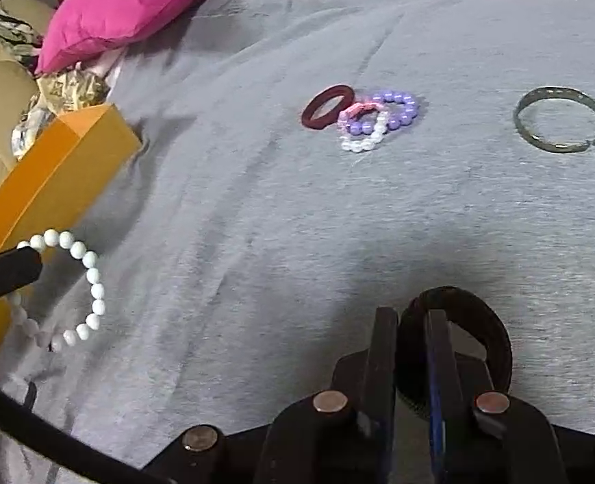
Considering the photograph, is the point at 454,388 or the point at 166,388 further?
the point at 166,388

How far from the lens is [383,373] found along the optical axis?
85mm

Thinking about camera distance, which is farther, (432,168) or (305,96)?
(305,96)

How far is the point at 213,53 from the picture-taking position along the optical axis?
57.4 cm

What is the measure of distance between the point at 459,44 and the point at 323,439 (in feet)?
1.195

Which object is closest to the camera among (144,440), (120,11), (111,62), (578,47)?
(144,440)

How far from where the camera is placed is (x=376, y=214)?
240 mm

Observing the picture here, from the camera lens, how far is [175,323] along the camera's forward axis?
25.4 cm

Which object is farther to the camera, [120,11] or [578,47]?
[120,11]

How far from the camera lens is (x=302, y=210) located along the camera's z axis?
0.876ft

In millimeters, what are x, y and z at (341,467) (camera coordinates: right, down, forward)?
(6, 39, 66)

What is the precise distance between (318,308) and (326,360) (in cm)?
2.9

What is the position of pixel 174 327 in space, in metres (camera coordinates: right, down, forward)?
(-0.078, 0.052, 0.252)

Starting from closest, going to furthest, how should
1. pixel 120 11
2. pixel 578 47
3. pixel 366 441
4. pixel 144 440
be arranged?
pixel 366 441 → pixel 144 440 → pixel 578 47 → pixel 120 11

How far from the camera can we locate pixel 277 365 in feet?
0.690

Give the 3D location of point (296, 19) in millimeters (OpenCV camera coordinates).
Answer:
(-15, -302, 528)

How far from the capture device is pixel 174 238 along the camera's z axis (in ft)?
1.013

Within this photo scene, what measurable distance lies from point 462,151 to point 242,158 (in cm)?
17.4

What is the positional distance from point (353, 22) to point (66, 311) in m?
0.431

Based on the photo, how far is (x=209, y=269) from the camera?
26.9 cm

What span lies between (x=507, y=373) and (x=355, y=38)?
1.303 feet

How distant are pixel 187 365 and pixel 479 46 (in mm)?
338

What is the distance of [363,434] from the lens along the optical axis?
0.072 metres
